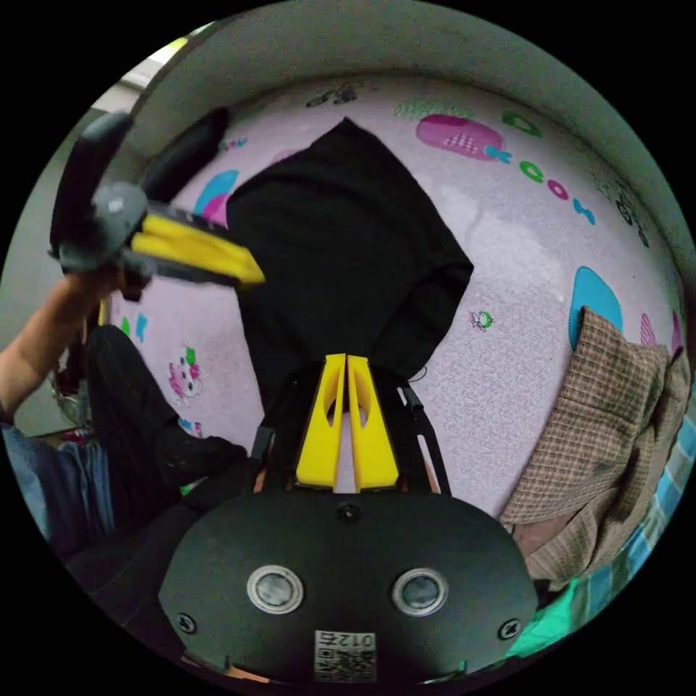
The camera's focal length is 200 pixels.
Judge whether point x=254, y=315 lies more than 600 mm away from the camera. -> no
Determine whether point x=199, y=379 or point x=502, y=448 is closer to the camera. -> point x=502, y=448
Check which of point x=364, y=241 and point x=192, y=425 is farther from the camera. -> point x=192, y=425
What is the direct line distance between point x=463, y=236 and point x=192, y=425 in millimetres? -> 486 mm
